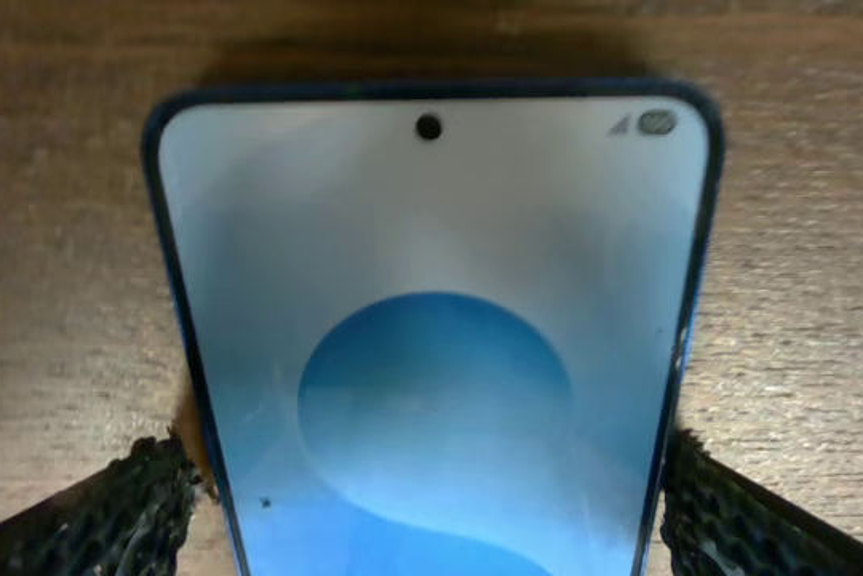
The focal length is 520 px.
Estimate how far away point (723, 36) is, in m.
0.070
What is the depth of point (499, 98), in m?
0.065
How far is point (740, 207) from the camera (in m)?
0.080
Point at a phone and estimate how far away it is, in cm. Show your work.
Location: (435, 237)
Edge pixels: (182, 328), (689, 328)
Size in pixels = 689 − 182 = 507 px
True size ≈ 7.6 cm
Distance from the camera = focal length × true size / size in pixels = 520 × 7.6 / 507 = 7.8 cm
